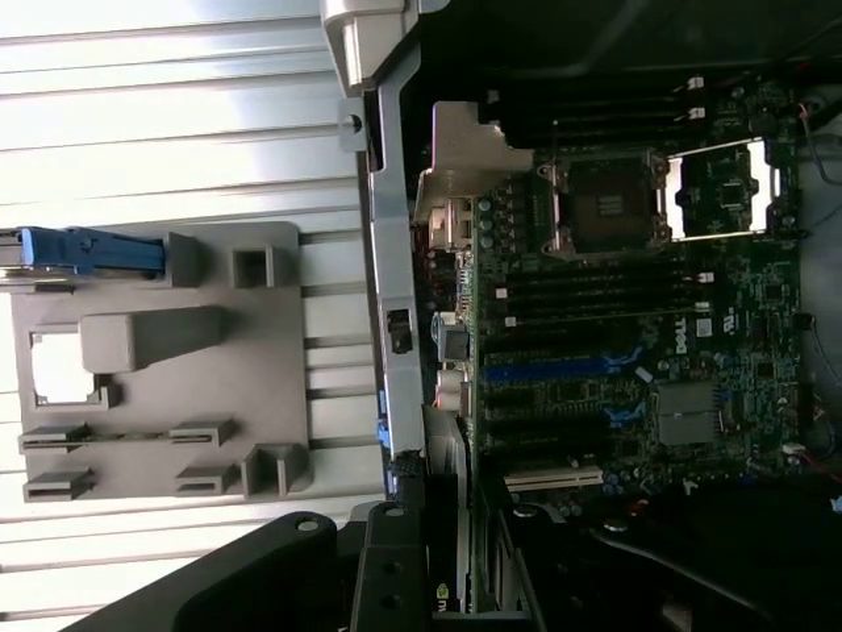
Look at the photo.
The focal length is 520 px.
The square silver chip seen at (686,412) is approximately 0.045 metres in width.
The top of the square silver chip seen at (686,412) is 0.023 metres above the table.
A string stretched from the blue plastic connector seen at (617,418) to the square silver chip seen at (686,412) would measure 0.056 metres.
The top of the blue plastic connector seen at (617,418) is 0.031 metres above the table.
